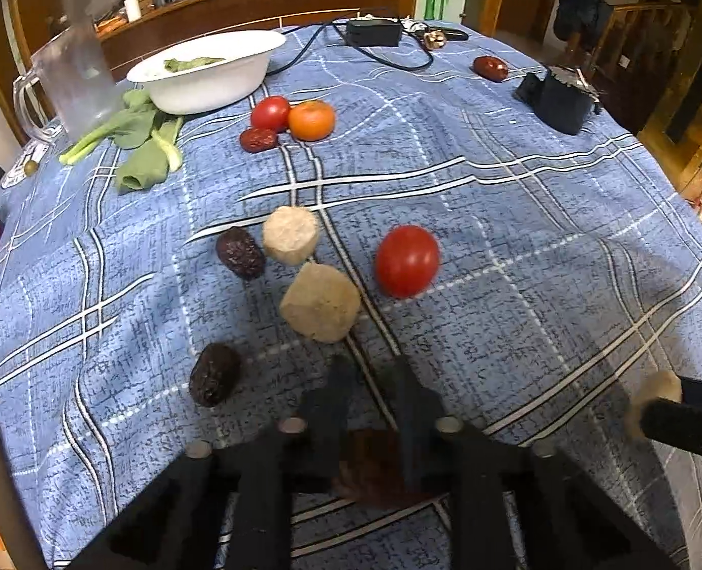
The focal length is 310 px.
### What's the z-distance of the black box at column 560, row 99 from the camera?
206 millimetres

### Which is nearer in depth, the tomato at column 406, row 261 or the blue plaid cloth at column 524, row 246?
The tomato

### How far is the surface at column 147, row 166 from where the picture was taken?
192 millimetres

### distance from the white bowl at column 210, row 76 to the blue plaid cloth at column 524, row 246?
253 millimetres

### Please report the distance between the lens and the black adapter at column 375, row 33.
305 millimetres

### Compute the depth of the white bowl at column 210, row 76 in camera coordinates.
185 millimetres

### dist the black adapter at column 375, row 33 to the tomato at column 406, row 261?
360 millimetres

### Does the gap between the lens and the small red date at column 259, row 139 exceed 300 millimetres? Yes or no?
No

